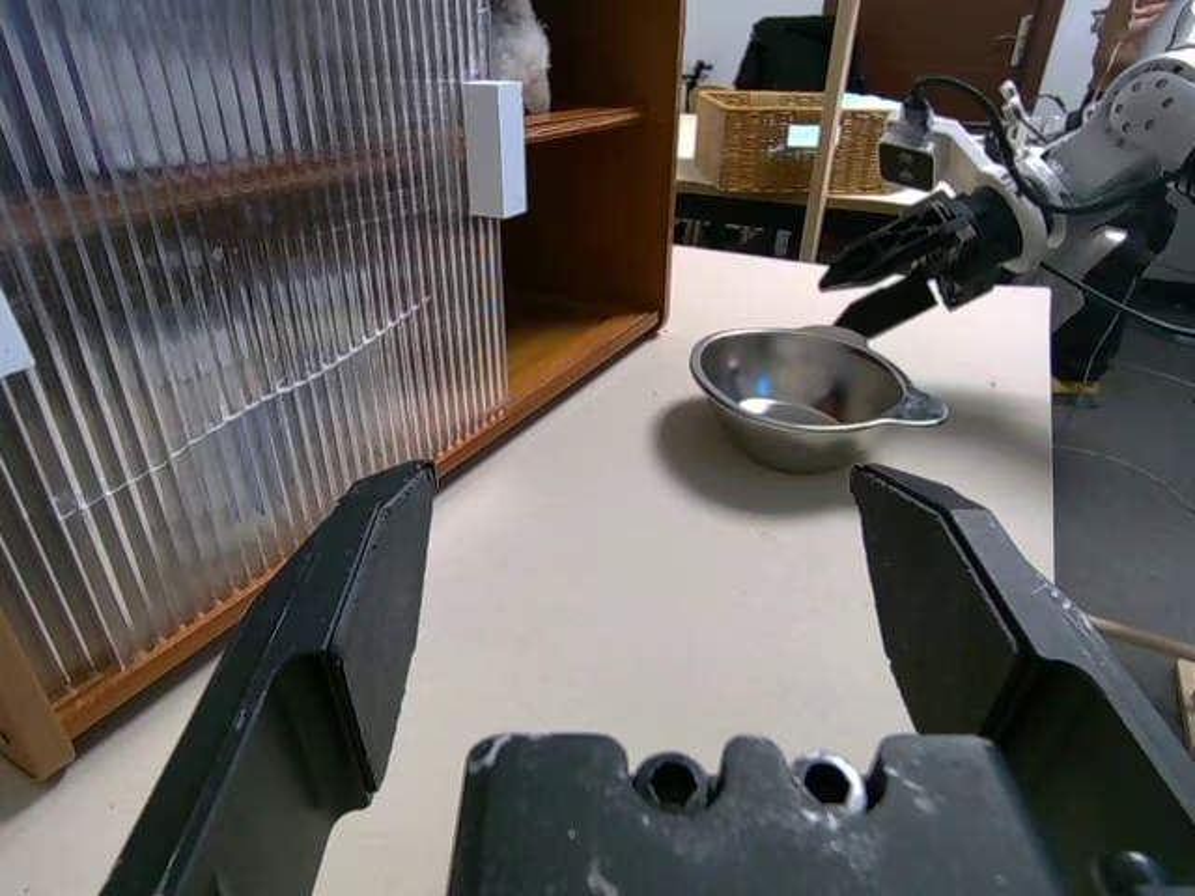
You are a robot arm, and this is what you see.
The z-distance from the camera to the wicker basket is 44.7 inches.
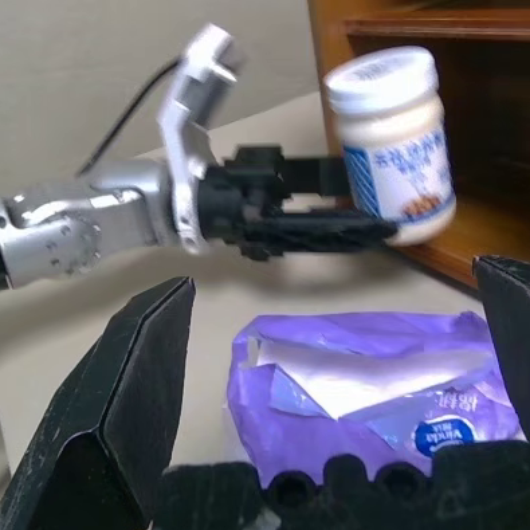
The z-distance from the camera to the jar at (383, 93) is 10.5 inches.
